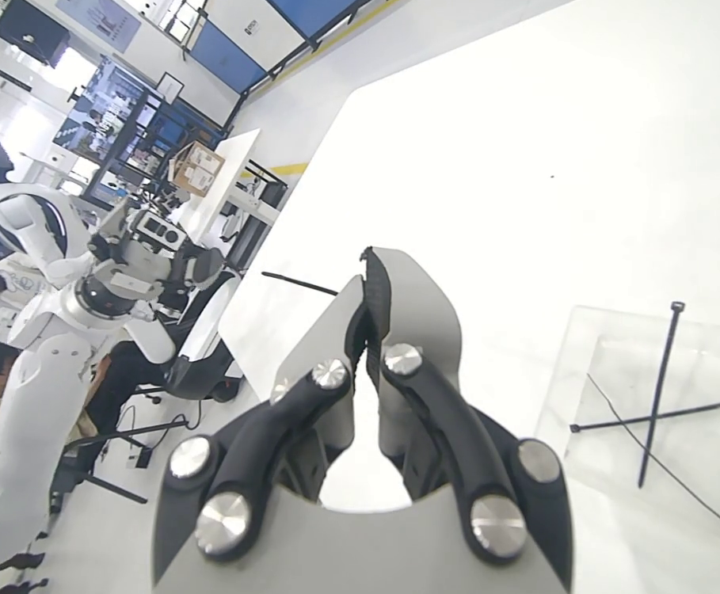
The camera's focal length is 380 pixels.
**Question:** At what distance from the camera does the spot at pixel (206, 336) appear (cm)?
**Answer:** Looks like 189.1 cm.

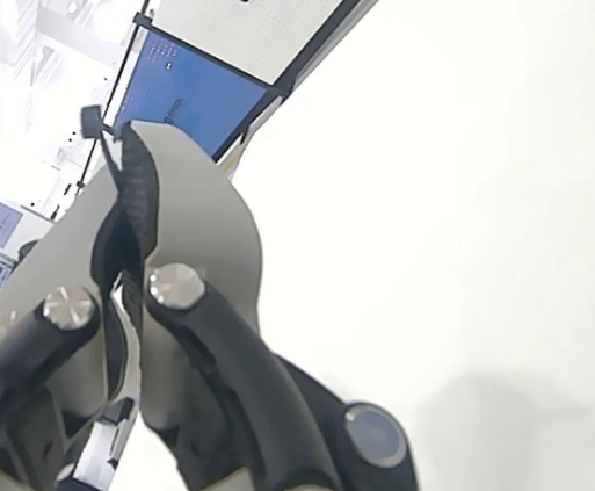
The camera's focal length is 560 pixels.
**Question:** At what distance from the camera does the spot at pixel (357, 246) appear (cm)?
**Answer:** Looks like 34.1 cm.

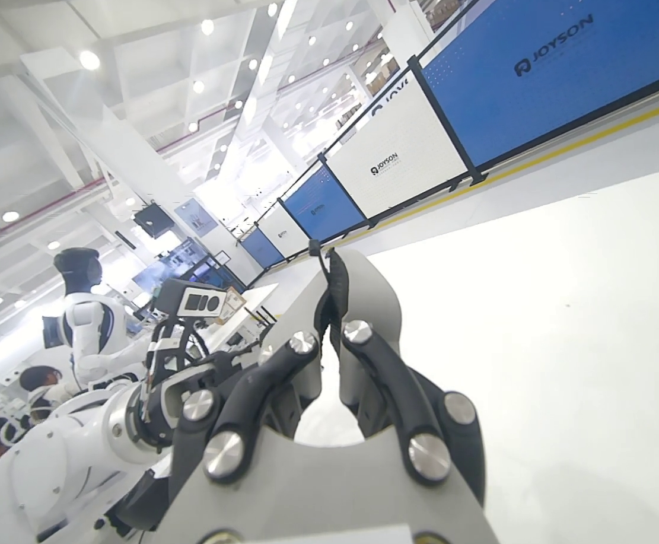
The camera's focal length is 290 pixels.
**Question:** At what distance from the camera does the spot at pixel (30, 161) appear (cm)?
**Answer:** Looks like 517.2 cm.

